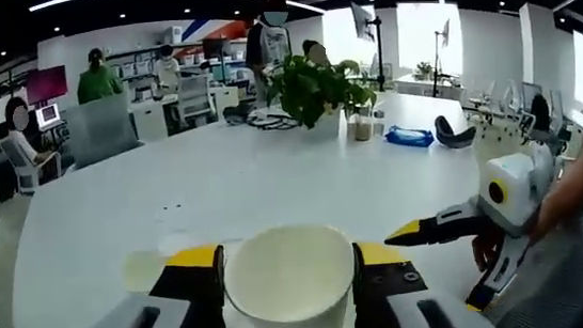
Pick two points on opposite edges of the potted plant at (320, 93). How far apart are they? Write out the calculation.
Real size ≈ 39.0 cm
Edge pixels: (269, 89), (376, 98)
Size in the image = sqrt((376 - 269)^2 + (98 - 89)^2) = 107 px
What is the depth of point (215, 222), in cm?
40.6
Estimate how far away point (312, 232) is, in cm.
11.3
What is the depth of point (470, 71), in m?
3.713
